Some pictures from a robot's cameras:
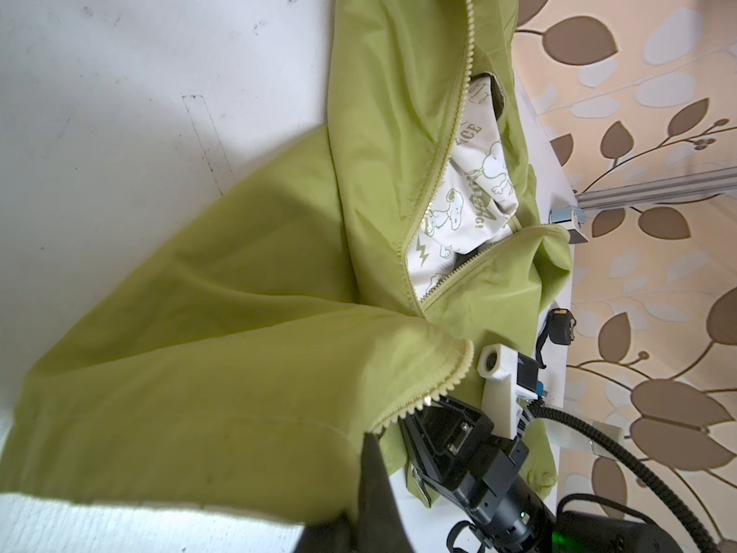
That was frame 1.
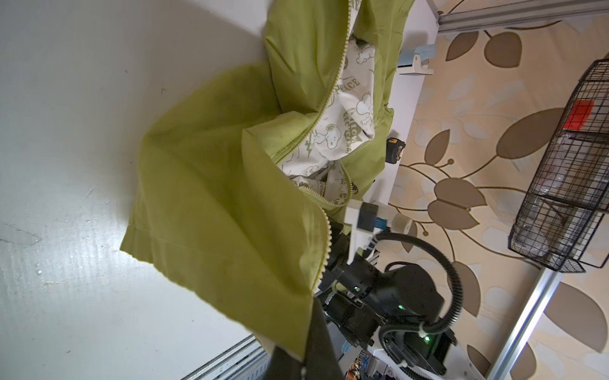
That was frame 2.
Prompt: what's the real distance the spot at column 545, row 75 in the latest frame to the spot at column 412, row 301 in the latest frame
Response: ~63.9 centimetres

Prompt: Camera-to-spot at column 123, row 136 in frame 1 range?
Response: Somewhere near 15.3 centimetres.

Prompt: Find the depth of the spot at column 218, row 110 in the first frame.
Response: That's 18.7 centimetres.

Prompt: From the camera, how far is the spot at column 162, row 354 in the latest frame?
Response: Close to 29.3 centimetres.

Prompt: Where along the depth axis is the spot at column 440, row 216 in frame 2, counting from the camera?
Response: Close to 68.6 centimetres.

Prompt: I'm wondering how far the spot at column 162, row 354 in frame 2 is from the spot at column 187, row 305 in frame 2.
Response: It comes to 7.0 centimetres.

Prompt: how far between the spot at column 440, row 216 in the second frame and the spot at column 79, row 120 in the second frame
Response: That's roughly 82.0 centimetres.

